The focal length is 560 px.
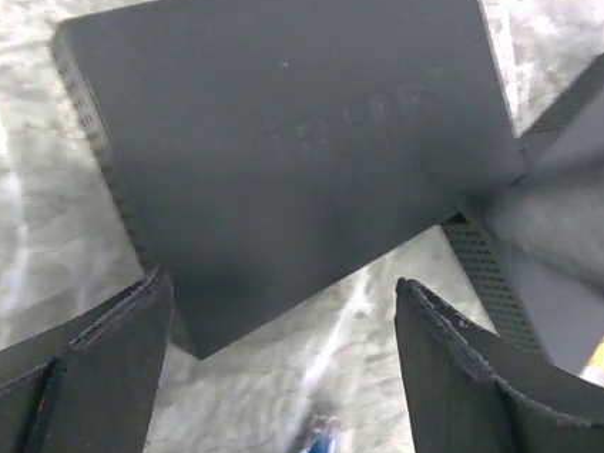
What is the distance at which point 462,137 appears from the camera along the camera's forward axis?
216 millimetres

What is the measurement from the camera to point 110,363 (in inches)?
4.14

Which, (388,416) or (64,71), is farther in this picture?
(388,416)

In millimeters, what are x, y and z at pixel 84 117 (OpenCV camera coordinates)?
(-62, -31, 160)

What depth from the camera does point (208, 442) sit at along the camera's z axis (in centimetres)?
18.9

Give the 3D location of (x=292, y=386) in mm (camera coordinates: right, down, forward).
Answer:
(-3, 59, 207)

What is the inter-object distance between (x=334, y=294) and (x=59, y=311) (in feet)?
0.323

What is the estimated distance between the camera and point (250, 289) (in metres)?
0.169

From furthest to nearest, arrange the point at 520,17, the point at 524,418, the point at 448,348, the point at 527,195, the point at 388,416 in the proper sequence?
the point at 520,17 → the point at 388,416 → the point at 527,195 → the point at 448,348 → the point at 524,418

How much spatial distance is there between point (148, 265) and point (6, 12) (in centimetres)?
8.2

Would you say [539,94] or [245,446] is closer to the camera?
[245,446]

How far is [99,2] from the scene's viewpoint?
0.169 metres

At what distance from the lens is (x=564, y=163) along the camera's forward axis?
0.821 feet

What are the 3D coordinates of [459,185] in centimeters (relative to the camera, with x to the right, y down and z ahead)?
(6.1, -1.6, 21.5)

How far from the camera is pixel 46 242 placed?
0.532 feet

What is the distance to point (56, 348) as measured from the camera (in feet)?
0.304

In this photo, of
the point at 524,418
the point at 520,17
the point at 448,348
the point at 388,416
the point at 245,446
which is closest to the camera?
the point at 524,418

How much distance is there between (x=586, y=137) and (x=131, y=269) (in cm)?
21.2

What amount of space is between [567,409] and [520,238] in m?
0.090

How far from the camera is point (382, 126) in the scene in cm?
19.5

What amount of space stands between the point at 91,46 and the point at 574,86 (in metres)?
0.249

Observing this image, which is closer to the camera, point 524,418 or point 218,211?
point 524,418

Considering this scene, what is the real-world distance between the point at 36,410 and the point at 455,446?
0.215ft
